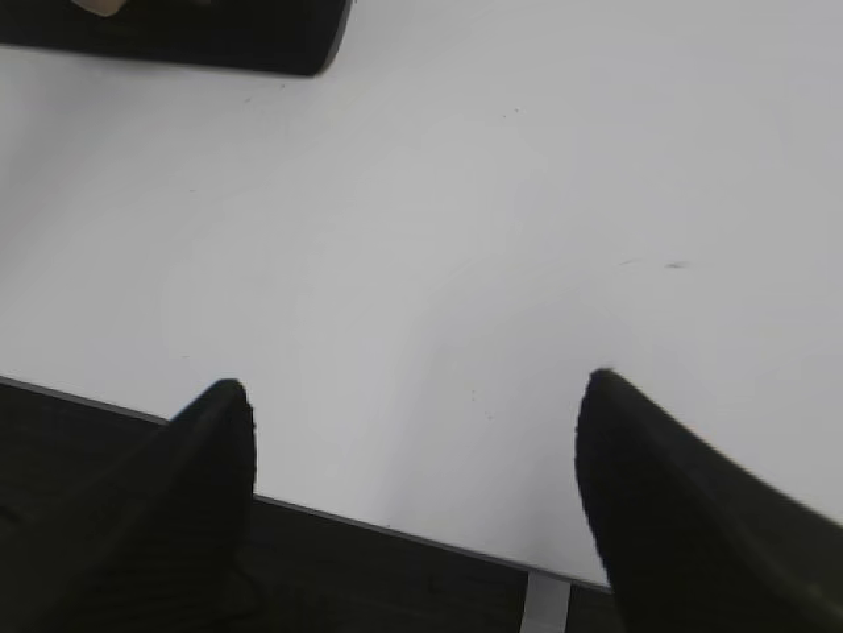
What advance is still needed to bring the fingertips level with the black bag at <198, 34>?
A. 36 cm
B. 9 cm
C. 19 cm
A.
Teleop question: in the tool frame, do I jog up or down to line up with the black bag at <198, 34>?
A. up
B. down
A.
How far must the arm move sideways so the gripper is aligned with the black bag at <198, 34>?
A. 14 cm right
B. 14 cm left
B.
